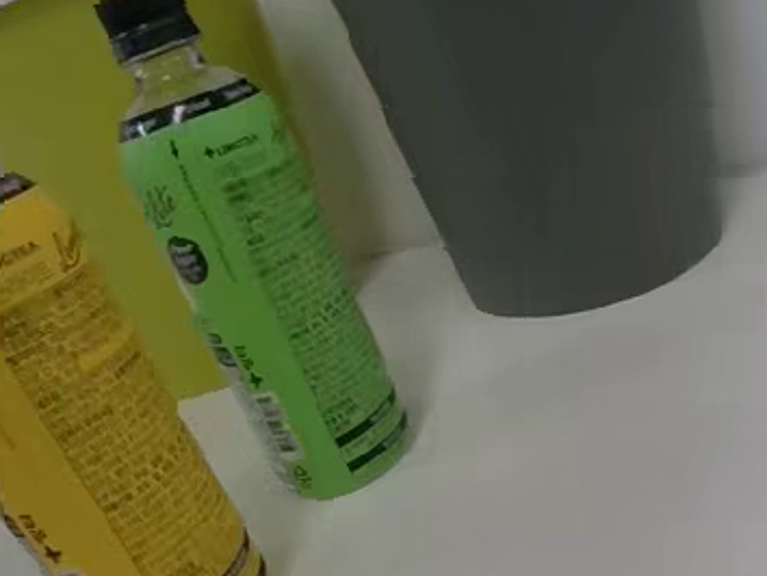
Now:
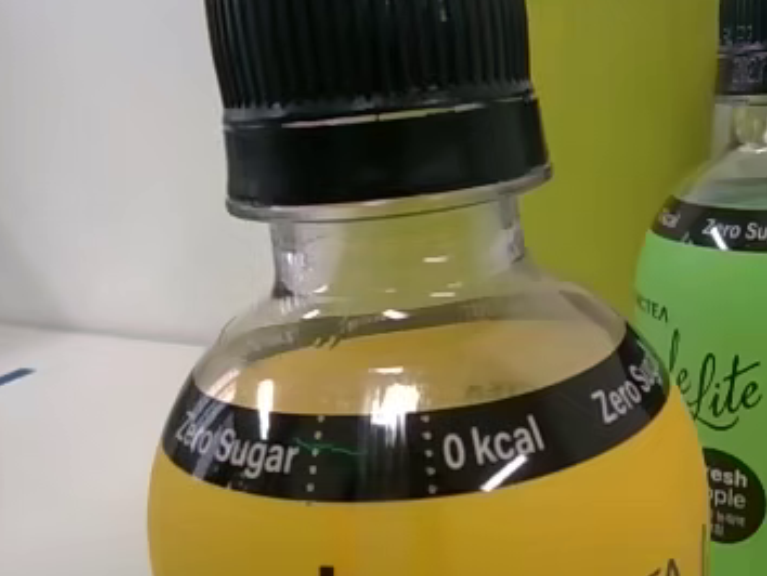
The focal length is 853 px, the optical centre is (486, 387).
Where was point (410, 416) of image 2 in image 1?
out of view
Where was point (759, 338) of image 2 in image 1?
[160, 175]
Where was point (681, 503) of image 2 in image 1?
[31, 223]
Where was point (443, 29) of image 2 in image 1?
moved
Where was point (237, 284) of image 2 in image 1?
hidden
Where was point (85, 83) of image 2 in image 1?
out of view
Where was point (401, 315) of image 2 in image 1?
out of view
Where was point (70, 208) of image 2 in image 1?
out of view
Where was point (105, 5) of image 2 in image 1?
out of view
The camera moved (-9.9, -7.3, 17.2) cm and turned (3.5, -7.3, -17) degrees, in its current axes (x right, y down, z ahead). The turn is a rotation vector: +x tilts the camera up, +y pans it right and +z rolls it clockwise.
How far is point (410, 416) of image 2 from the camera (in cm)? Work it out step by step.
Same point in image 1: out of view, so can't triangulate
Depth ~ 7.4 cm
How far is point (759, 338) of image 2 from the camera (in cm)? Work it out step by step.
Same point in image 1: (160, 175)
Lens distortion: small
Corrected for the turn = (160, 175) rotated by (-3.5, 7.3, 17) degrees = (346, 169)
Parallax in x = 346 - 759 = -413 px
Pixels from centre = 346 - 486 = -140 px
Depth = (focal length * move right - pixels from centre * move ahead) / parallax = (853 * (-9.9) - (-140) * 17.2) / (-413) = (-8444.7 - (-2408)) / (-413) = -6036.7 / (-413) = 14.6 cm
